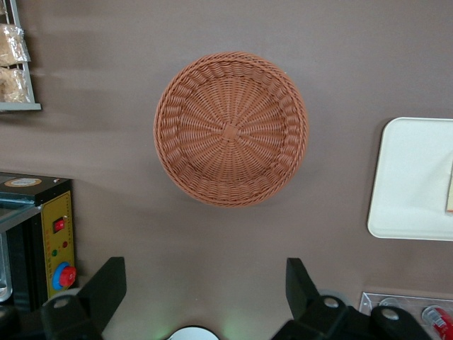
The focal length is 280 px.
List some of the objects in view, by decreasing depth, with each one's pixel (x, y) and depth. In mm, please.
- white rectangular tray: [410, 195], 591 mm
- round brown wicker basket: [231, 129], 560 mm
- black and yellow oven: [37, 248], 528 mm

